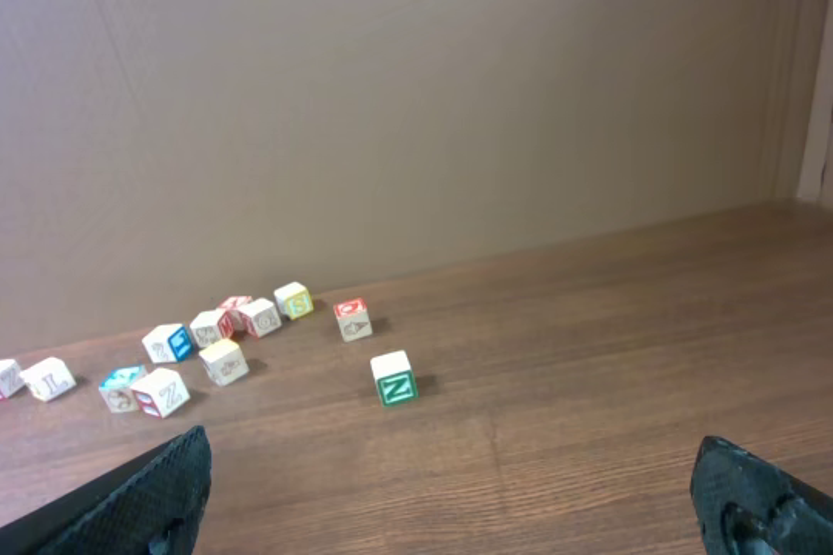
Operator: Could you work out how far sideways the hand has to go to line up with the animal cube located at column 159, row 390?
Robot: 10.1 inches left
Operator: Tell me whether the jaws would still fall short of the green-faced cube located at column 389, row 364 once pushed 20 inches along their axis. Write 1 for yes and 0 for no.
Robot: 0
Operator: how far left-right is the green-faced cube located at column 389, row 364 relative to the hand
Robot: 2.1 inches left
Operator: Give the along-axis distance from the fingertip plane to the animal cube located at column 159, row 390.
Robot: 11.0 inches
